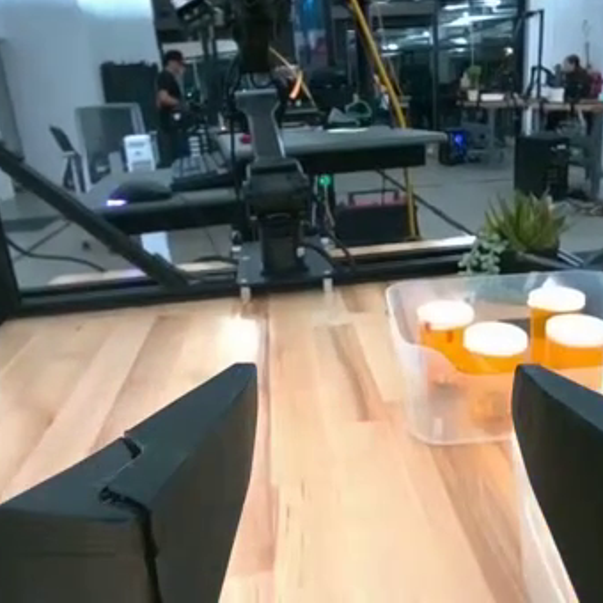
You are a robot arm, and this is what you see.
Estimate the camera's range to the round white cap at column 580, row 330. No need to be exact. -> 42 cm
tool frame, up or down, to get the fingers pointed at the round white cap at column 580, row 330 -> Down
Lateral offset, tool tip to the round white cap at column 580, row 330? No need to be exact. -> Right by 16 cm
